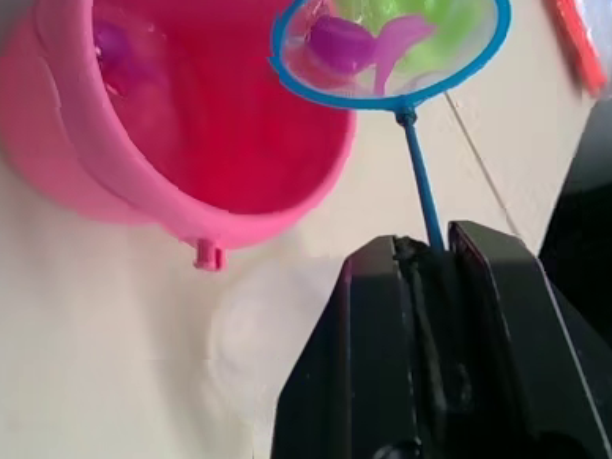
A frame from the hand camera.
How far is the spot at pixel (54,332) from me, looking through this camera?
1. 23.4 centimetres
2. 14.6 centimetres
1.
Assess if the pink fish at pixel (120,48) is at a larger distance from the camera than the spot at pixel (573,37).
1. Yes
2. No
2.
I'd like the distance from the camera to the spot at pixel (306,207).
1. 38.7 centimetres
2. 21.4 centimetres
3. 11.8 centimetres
2.
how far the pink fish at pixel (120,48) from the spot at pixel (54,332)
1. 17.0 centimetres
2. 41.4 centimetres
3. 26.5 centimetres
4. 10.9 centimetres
4.
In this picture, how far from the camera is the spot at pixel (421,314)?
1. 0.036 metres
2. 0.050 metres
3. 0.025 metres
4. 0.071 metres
4.
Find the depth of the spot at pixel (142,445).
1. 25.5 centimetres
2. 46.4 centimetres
1.
